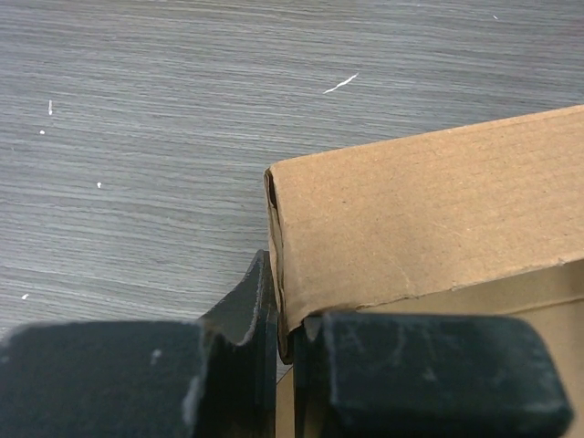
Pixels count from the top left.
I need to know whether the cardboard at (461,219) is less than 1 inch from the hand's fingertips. no
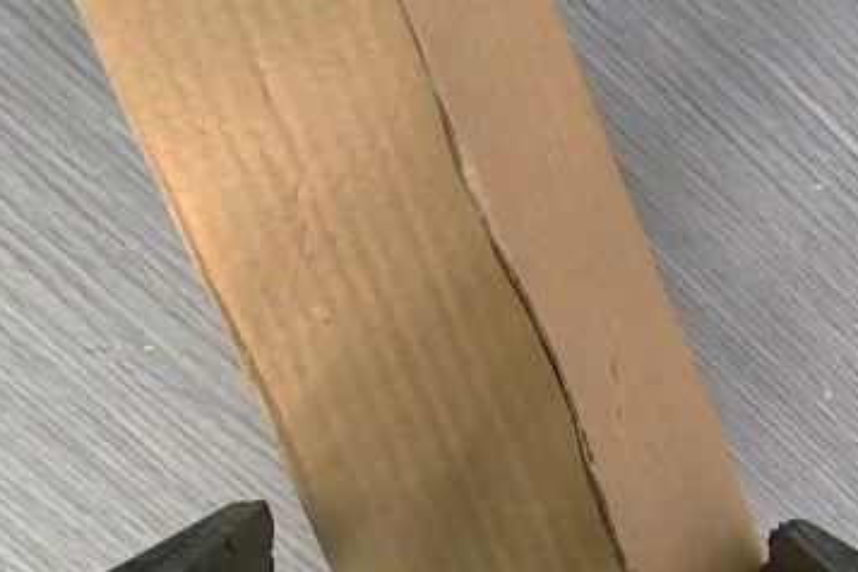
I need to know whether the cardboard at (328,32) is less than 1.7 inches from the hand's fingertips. no
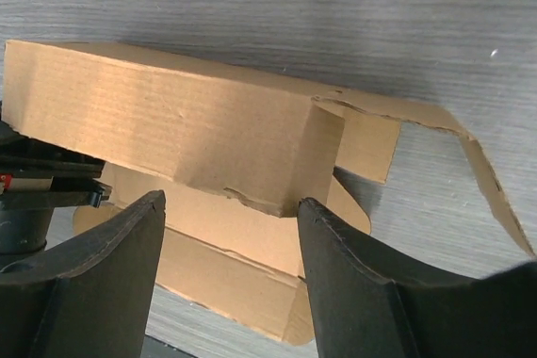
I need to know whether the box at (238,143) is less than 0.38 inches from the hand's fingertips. no
